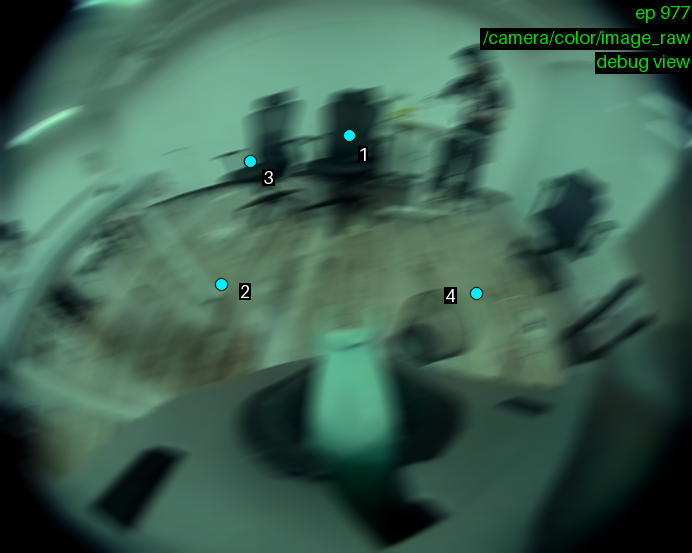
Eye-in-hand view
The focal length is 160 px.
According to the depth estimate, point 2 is 898 mm from the camera.
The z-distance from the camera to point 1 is 1100 mm.
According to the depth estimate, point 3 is 2020 mm from the camera.
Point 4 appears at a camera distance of 844 mm.
